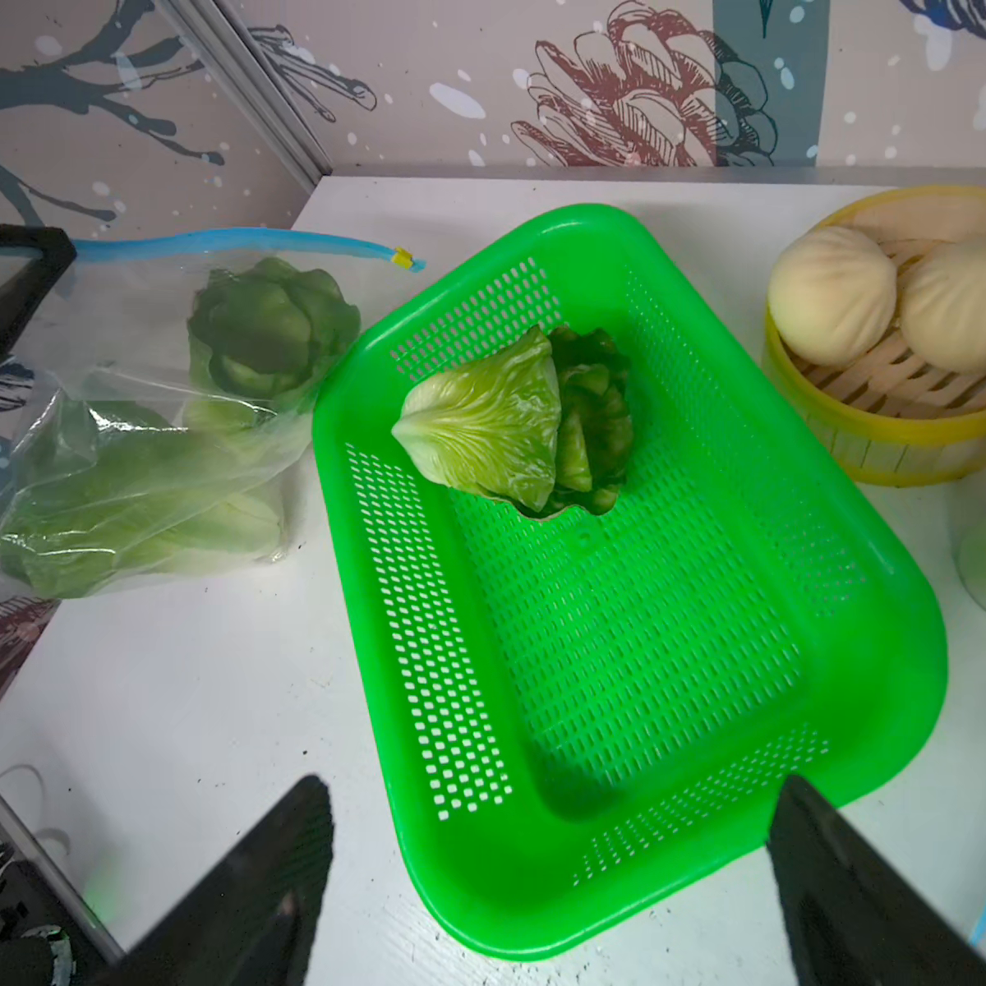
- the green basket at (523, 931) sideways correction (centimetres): left: 1.1
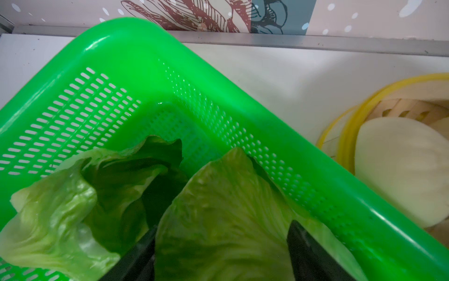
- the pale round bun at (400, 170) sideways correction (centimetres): right: 11.4
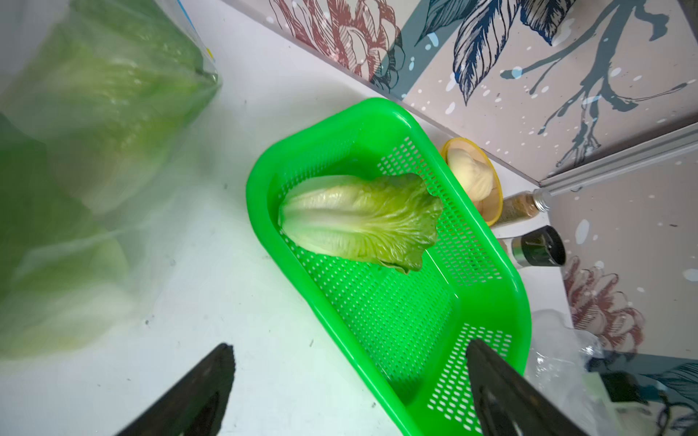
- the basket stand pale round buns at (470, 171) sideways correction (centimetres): right: 20.0
